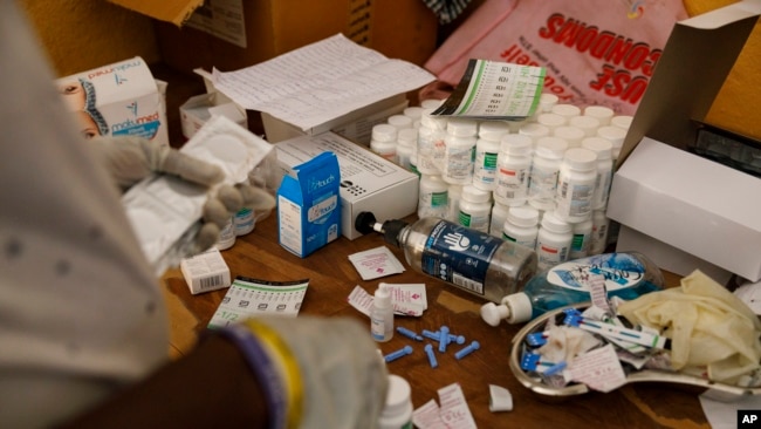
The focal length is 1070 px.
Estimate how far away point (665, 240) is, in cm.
110.4
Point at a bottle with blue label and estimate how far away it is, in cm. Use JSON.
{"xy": [575, 285], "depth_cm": 106.3}
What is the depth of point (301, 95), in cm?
128.7
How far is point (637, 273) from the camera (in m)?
1.080
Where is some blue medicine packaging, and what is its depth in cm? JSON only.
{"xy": [309, 205], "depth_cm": 113.4}
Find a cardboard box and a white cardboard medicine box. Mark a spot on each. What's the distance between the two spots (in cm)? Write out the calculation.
Cardboard box: at (342, 123), depth ~ 130.0 cm
White cardboard medicine box: at (356, 178), depth ~ 121.3 cm
Offset in the image plane ~ 7.2 cm
Depth offset = 130.0 - 121.3 = 8.7 cm
Distance = sqrt(offset in the image plane**2 + depth offset**2) = sqrt(7.2**2 + 8.7**2) = 11.3 cm
